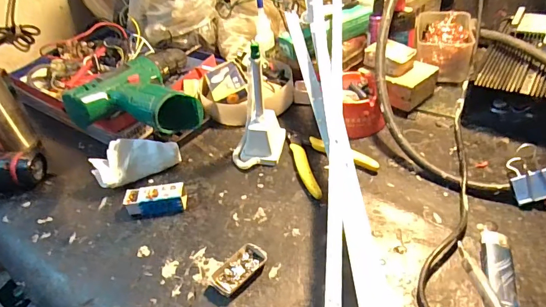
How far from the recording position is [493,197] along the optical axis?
15.24 inches

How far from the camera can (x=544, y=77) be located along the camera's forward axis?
44.2 centimetres

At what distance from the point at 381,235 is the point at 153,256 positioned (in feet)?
0.705

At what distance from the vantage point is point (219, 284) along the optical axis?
33.4 cm

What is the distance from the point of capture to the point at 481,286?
22.6 centimetres

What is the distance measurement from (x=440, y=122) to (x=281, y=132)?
20.1 centimetres

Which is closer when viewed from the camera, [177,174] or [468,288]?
[468,288]

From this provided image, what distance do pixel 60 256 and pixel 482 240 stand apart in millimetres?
398

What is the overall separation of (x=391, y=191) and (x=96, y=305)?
0.990 feet

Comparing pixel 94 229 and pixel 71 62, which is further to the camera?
pixel 71 62

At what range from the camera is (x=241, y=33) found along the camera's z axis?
61.1 centimetres

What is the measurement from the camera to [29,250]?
0.400 metres

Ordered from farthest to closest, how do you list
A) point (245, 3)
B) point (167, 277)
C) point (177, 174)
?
1. point (245, 3)
2. point (177, 174)
3. point (167, 277)

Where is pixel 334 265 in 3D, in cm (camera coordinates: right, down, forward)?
(4.5, 8.2, 29.0)

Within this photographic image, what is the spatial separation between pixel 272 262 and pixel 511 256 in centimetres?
20.4

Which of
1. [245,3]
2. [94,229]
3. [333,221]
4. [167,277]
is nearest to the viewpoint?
[333,221]

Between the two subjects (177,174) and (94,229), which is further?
(177,174)

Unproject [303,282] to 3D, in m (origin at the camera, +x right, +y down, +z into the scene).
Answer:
(0.026, 0.110, 0.336)

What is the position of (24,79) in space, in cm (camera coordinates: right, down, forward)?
(-37.1, -11.0, 58.9)

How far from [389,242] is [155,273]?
0.705ft

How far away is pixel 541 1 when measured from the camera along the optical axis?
0.545m

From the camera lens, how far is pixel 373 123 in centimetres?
48.4

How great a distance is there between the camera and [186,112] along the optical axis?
1.423 ft
